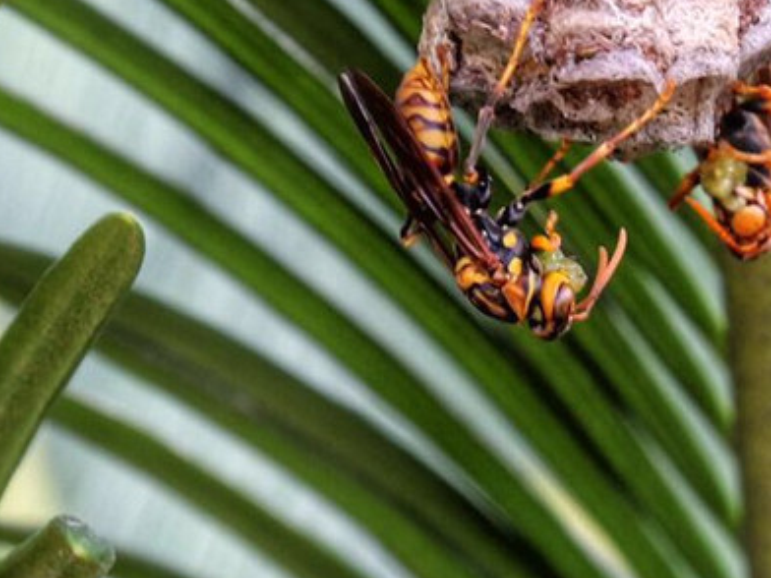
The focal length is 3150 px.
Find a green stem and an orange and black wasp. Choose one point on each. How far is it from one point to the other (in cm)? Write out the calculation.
Green stem: at (762, 286), depth: about 19.6 cm
Orange and black wasp: at (469, 193), depth: about 18.8 cm
Offset in the image plane: about 1.9 cm
Depth offset = 19.6 - 18.8 = 0.8 cm
Straight-line distance = sqrt(offset in the image plane^2 + depth offset^2) = sqrt(1.9^2 + 0.8^2) = 2.1 cm
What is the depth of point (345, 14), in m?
0.201
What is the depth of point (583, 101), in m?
0.180
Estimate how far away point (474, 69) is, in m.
0.182
